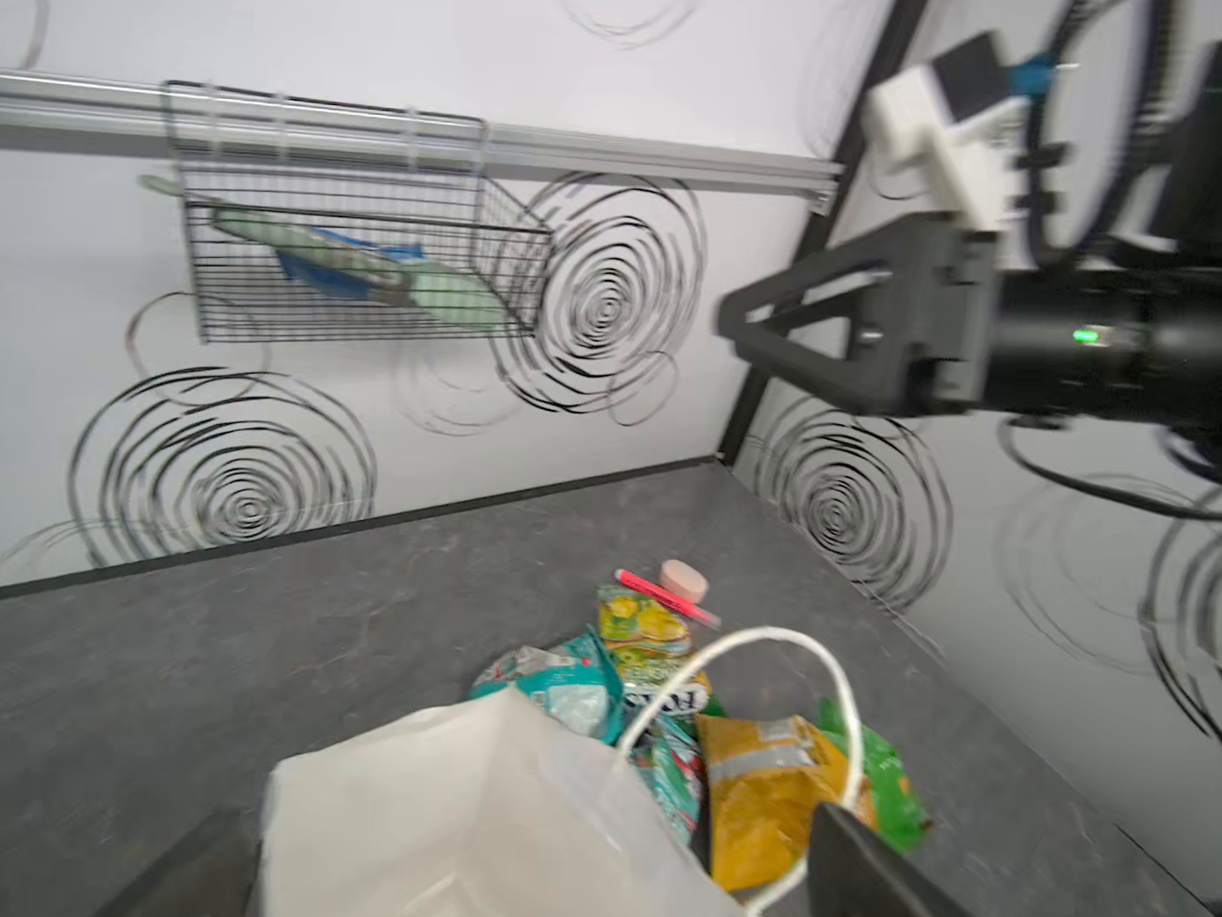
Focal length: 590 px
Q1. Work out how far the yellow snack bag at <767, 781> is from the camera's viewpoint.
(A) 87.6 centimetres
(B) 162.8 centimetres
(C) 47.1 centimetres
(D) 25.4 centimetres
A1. C

